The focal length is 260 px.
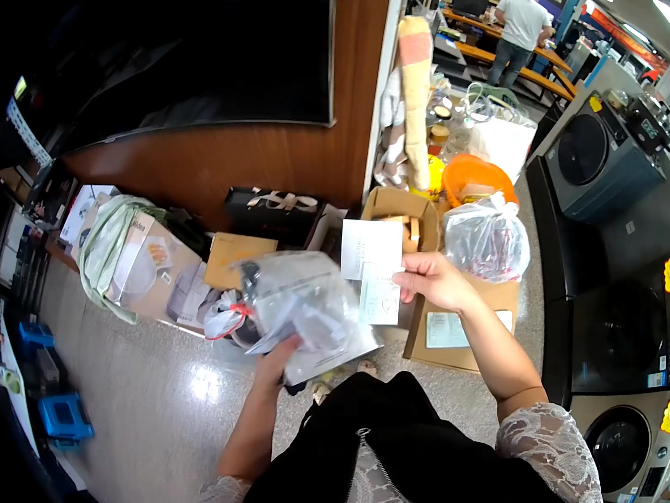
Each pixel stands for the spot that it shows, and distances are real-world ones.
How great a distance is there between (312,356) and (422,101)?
17.07 inches

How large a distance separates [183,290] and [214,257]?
180mm

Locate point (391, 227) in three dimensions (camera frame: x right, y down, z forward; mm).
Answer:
(72, -31, 328)

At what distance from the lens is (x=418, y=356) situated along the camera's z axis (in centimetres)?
50.2

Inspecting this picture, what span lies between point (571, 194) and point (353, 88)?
1.681m

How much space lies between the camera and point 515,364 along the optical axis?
0.867 feet

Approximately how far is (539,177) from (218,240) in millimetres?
2091

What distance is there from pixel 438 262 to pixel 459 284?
3.8 centimetres

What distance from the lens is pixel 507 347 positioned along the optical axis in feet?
0.895

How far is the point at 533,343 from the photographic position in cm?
116.1

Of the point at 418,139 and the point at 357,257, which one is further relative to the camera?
the point at 418,139

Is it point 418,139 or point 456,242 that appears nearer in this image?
point 418,139

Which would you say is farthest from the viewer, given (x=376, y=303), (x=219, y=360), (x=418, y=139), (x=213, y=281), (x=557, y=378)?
(x=557, y=378)

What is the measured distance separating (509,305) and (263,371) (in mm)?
571

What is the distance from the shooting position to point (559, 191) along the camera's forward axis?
1223 mm

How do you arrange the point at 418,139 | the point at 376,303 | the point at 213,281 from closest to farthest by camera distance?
the point at 376,303, the point at 418,139, the point at 213,281

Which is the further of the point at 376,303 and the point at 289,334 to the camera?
the point at 289,334

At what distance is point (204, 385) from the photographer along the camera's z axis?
3.977ft

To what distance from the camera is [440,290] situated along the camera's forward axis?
0.288m

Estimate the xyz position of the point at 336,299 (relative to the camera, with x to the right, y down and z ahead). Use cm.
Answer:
(0.1, 7.1, 37.7)

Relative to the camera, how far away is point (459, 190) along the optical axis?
735mm

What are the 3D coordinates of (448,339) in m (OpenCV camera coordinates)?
(0.245, 0.195, 0.502)

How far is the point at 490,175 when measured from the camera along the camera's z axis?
2.166 ft
